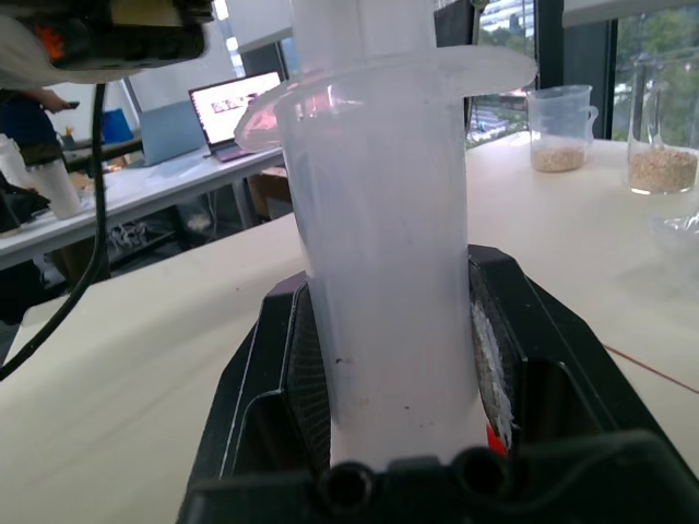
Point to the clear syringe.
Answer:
(382, 219)

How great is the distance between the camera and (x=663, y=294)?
283 mm

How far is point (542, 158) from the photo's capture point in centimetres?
54.3

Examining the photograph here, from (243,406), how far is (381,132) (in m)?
0.048

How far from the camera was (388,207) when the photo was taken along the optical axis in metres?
0.075

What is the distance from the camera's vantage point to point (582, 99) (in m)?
0.511

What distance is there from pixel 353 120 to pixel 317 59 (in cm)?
1.5

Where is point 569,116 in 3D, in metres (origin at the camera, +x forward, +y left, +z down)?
(0.519, -0.275, -0.177)

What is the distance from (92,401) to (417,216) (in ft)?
1.030

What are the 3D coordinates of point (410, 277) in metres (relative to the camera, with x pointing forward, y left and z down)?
(0.077, -0.012, 0.003)

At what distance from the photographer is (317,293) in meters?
0.084

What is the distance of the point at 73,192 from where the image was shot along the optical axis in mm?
958

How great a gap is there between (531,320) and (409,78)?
43 mm

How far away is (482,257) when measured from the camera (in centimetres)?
8.3

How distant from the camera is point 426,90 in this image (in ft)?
0.237
